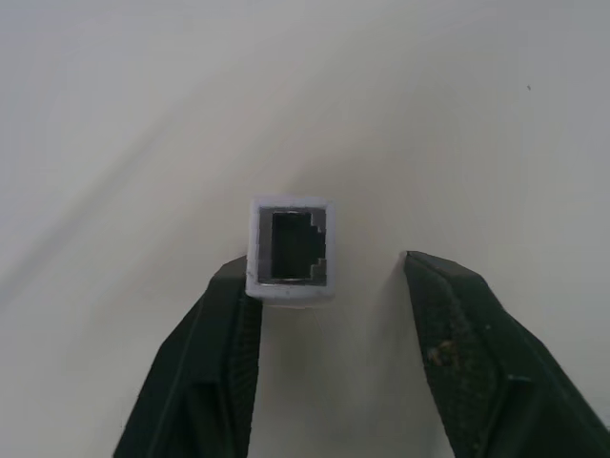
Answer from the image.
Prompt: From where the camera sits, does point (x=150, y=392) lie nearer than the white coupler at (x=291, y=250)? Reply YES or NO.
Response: YES.

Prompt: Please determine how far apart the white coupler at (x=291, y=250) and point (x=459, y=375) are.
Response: 4.2 cm.

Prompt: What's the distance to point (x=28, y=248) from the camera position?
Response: 10.6 cm.

